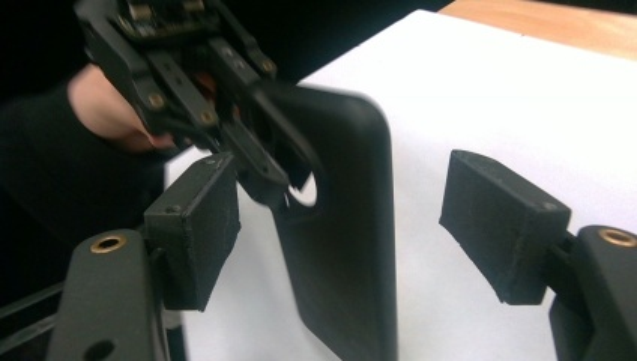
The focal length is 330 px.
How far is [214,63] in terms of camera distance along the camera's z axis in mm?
182

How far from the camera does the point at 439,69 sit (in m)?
0.416

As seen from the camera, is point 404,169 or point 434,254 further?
point 404,169

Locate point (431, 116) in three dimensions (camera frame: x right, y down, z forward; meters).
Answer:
(0.128, -0.071, 0.366)

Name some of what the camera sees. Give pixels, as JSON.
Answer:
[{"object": "case", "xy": [338, 248]}]

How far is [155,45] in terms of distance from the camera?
16.4 cm

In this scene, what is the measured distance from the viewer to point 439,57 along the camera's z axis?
43.4 centimetres

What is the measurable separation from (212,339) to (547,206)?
291 millimetres

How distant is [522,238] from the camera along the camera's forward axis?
7.5cm

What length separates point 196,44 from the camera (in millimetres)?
178

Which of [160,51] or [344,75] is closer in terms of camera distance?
[160,51]

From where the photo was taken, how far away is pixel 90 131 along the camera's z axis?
244 mm

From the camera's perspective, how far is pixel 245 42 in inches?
7.36

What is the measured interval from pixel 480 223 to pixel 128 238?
0.088 m

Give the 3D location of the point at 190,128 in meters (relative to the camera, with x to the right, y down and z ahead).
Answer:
(-0.060, -0.024, 0.153)

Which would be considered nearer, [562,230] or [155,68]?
[562,230]

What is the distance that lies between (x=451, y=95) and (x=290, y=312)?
29.2cm

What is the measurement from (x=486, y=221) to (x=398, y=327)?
0.176 meters
